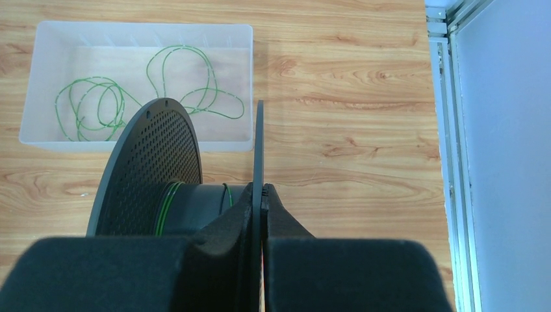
<question>is point column 170, row 106 more distant from the lens than point column 76, row 99</question>
<answer>no</answer>
<question>I need the actual distance from point column 487, row 34 to point column 251, row 171, not the on-screen one. Give it in cm.</question>
<answer>The distance is about 44 cm.</answer>
<question>What's farther from the viewpoint: point column 63, row 97 or point column 163, row 183?</question>
<answer>I'd go with point column 63, row 97.</answer>
<question>What's the camera depth reading for point column 251, row 171 (cm)?</question>
<answer>I'd say 41 cm.</answer>
